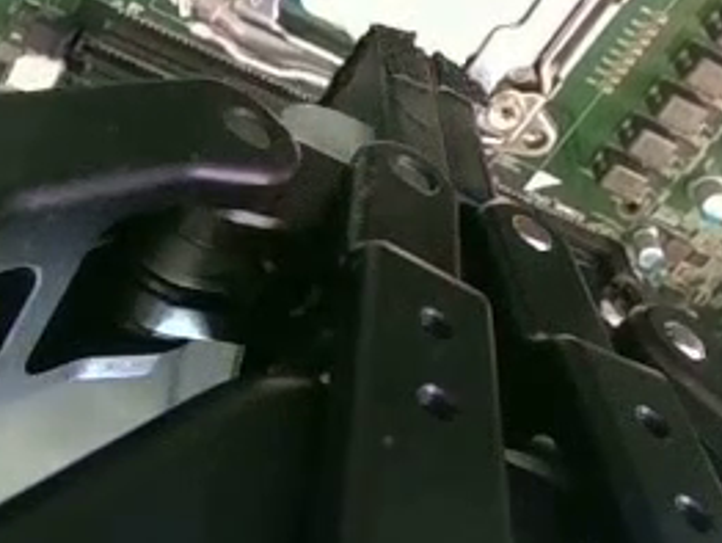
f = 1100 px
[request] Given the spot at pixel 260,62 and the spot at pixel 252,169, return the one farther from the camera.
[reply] The spot at pixel 260,62
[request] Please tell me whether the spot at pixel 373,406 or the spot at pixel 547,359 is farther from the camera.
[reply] The spot at pixel 547,359
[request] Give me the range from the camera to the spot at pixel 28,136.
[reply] Around 3.6 inches
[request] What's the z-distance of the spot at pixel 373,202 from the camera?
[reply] Around 4.3 inches
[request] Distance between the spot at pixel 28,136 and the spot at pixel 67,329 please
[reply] Around 0.8 inches
